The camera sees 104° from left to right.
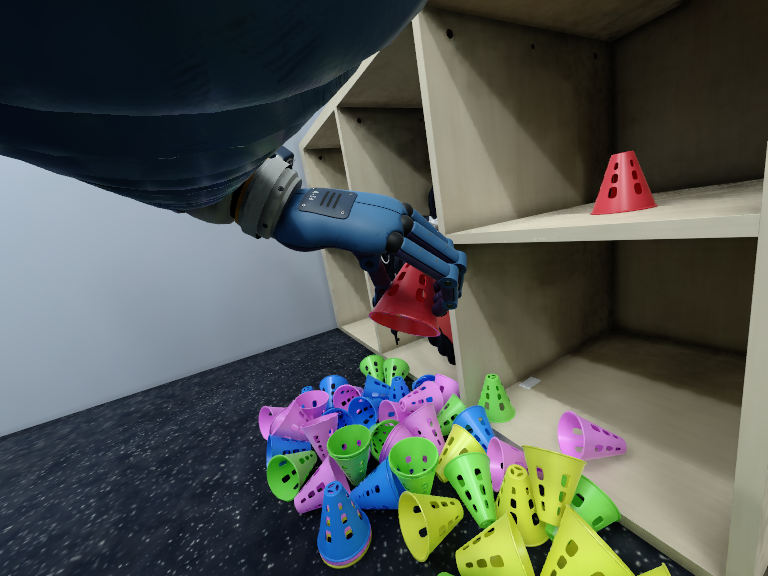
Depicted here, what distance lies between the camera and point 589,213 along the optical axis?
0.488m

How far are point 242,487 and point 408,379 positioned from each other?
453 mm

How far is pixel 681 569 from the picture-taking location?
343 mm

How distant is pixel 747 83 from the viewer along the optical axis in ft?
1.884

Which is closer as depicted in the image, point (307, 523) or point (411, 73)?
point (307, 523)

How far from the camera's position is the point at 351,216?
226 mm

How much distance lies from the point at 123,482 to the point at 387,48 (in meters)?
1.052

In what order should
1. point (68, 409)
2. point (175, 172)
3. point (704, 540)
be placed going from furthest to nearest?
1. point (68, 409)
2. point (704, 540)
3. point (175, 172)

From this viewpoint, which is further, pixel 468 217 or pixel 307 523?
pixel 468 217

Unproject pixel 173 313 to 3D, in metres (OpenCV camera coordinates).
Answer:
(-0.770, 0.093, 1.097)

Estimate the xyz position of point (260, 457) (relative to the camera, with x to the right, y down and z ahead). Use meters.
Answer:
(-0.264, 0.362, 0.640)

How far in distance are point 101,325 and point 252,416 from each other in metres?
0.669

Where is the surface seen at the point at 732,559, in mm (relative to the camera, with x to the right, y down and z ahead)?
(351, 273, 302)

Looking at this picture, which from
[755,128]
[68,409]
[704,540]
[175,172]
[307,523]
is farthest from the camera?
[68,409]

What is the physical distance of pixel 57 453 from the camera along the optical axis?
78.4 centimetres

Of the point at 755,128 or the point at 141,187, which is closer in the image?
the point at 141,187

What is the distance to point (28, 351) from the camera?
3.058ft

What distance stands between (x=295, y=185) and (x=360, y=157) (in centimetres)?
72.4

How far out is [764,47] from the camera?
548 mm

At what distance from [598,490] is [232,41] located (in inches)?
21.11

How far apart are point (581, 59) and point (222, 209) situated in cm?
87.8

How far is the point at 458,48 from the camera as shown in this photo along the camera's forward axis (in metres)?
0.532

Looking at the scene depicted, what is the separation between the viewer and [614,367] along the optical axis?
0.708 metres
